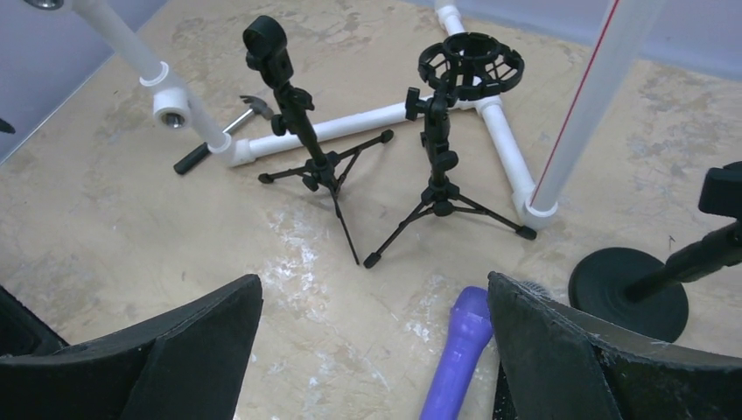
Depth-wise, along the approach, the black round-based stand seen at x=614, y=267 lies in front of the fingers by 6.0 inches.
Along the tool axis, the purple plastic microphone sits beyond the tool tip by 3.6 inches.
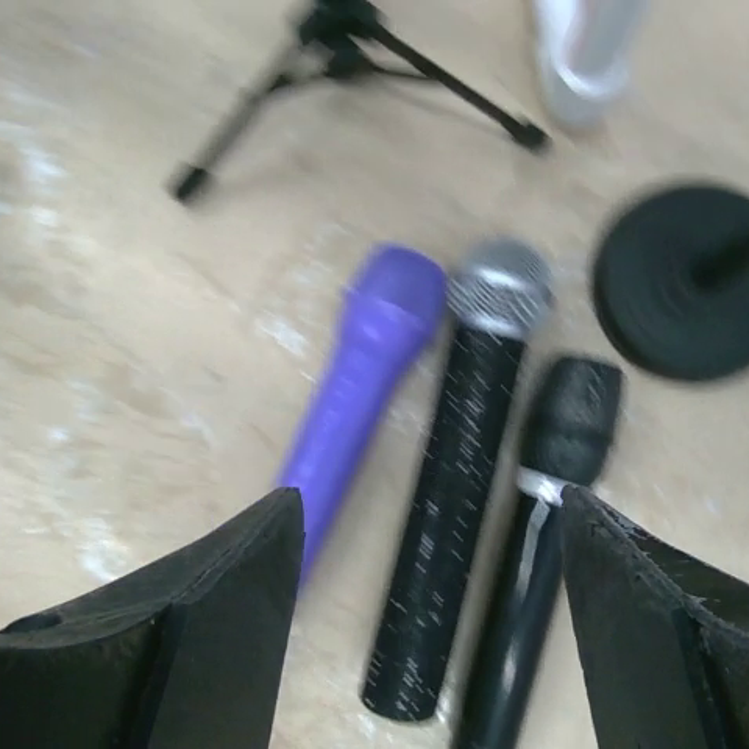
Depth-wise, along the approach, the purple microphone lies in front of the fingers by 6.5 inches.
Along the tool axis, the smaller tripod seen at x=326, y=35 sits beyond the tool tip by 9.7 inches.
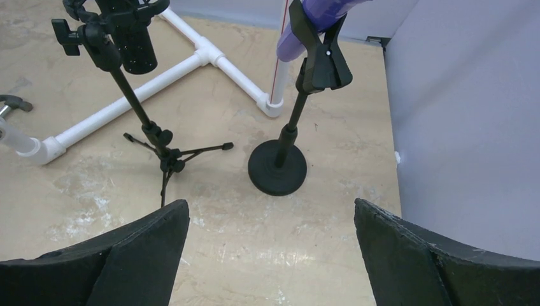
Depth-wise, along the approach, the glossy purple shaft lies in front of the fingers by 5.5 inches.
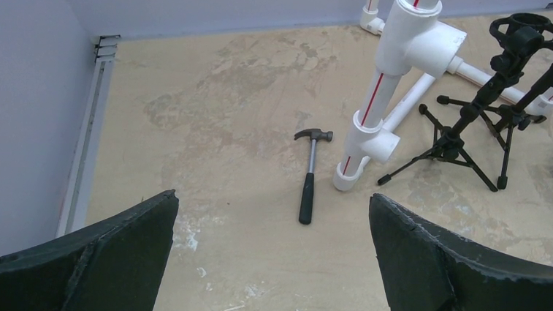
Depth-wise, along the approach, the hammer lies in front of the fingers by 11.3 inches.
